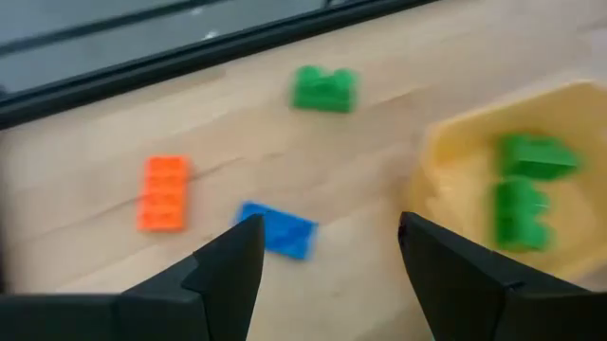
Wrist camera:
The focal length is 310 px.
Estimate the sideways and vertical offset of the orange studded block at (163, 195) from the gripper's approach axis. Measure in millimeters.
Left: 132 millimeters, down: 51 millimeters.

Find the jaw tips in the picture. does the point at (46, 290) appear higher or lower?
Lower.

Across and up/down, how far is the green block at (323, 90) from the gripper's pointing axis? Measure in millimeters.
Right: 7 millimeters, up: 29 millimeters.

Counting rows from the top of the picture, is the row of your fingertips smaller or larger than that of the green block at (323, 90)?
Larger.

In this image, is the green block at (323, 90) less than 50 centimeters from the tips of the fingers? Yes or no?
Yes.

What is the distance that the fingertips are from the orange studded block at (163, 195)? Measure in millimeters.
About 200 millimeters.

